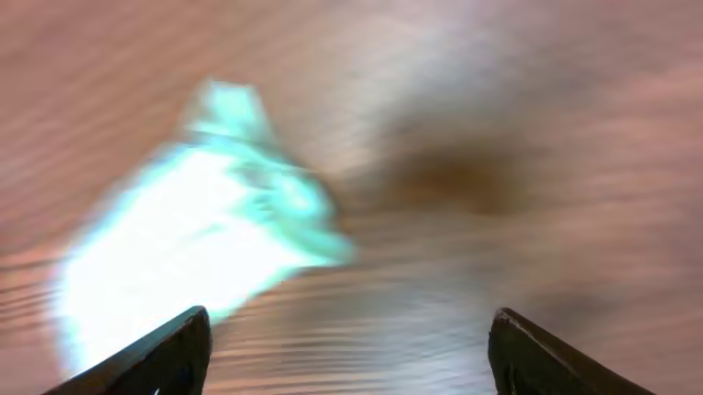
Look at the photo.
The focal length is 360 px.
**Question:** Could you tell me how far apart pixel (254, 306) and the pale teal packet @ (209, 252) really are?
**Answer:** 0.032 m.

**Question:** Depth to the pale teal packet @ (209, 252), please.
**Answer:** 0.164 m.

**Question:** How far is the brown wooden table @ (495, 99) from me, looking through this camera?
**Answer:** 0.127 m.

